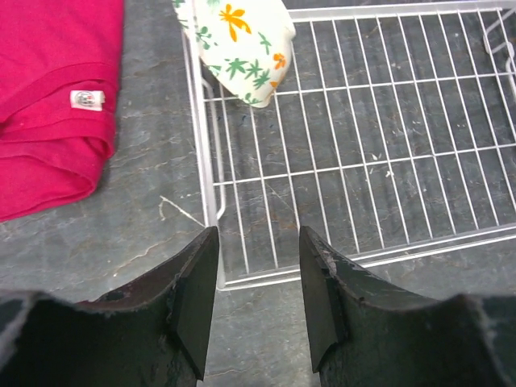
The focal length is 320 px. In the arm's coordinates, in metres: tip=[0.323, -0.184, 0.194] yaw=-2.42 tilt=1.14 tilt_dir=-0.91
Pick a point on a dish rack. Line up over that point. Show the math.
Dish rack: at (380, 145)
Going straight down, the gripper lands at: (234, 255)
Offset right in the picture ≈ 0.169 m
Offset up in the picture ≈ 0.127 m
Picture right, in the arm's axes = (cos(yaw), sin(yaw)) = (cos(-2.42), sin(-2.42)) = (-0.751, -0.661)
Picture up, in the arm's axes = (-sin(yaw), cos(yaw)) = (0.661, -0.751)
Move = offset right × picture right + offset up × picture up = 0.169 × (-0.751, -0.661) + 0.127 × (0.661, -0.751) = (-0.043, -0.207) m
Goal = tip + move = (0.323, -0.184) + (-0.043, -0.207) = (0.280, -0.391) m
Distance to move = √((-0.043)² + (-0.207)²) = 0.211 m
Lined up to begin with (within 0.02 m)? 0.211 ≥ 0.02, so no
